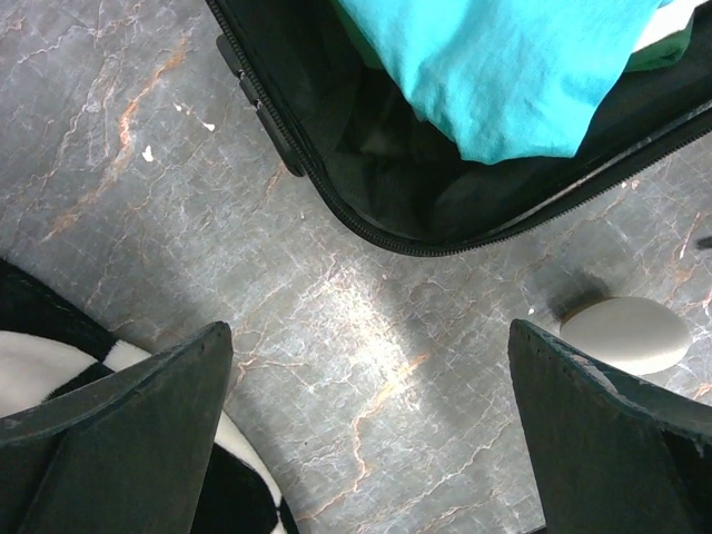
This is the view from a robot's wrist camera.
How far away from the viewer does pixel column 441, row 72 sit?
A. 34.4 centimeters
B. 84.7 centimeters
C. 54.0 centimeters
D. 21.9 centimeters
D
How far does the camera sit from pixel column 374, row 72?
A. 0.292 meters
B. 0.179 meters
A
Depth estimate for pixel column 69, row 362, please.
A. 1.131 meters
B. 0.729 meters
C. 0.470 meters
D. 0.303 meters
D
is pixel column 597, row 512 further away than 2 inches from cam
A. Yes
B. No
A
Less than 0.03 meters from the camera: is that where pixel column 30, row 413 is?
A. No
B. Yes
A
